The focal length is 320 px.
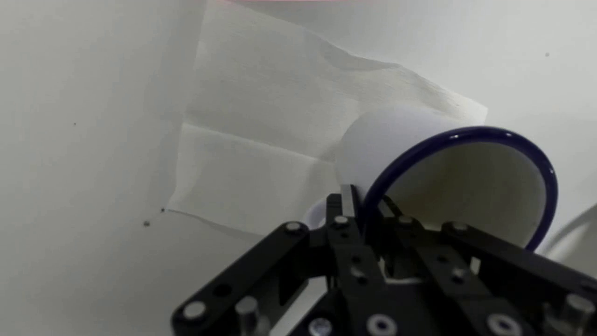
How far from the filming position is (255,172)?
0.805 ft

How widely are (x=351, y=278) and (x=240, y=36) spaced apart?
0.165 m

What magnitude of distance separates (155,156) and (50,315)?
191 millimetres

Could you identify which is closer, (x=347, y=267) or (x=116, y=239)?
(x=347, y=267)

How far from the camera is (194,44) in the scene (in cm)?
19.7

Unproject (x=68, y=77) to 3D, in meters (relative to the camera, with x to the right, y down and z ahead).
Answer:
(-0.137, -0.055, 0.195)

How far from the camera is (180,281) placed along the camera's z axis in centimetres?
28.7

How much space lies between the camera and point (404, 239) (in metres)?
0.115

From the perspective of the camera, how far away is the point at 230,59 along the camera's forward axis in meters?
0.204

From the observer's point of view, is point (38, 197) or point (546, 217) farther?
point (38, 197)

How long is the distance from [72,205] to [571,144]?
0.412 metres

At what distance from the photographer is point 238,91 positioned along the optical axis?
0.703 feet

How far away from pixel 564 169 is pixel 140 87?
361 mm

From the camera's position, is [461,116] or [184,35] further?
[461,116]

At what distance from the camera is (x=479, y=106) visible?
24.7cm

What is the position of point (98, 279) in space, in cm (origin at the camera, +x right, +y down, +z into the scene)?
(-16.6, 9.5, 27.3)

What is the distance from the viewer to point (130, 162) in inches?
8.94

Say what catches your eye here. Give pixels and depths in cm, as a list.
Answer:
- paper towel (252, 102): 21.9 cm
